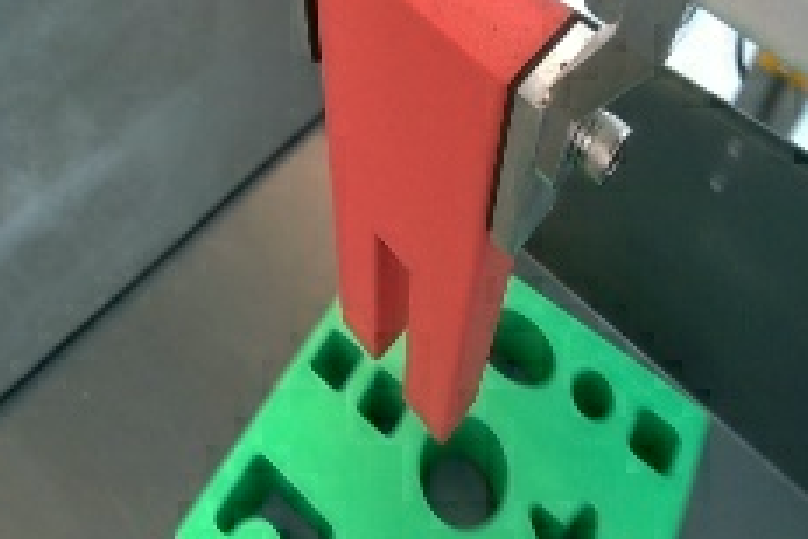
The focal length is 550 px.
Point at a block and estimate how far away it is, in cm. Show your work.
Position in the image: (337, 530)
Endpoints: (218, 474), (694, 474)
Size in pixels = 694 - 218 = 476 px
Physical size: about 28.1 cm
Distance from the camera = focal length * physical size / size in pixels = 550 * 28.1 / 476 = 32.5 cm
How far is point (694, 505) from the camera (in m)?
0.358
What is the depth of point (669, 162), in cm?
35.8
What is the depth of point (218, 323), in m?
0.429
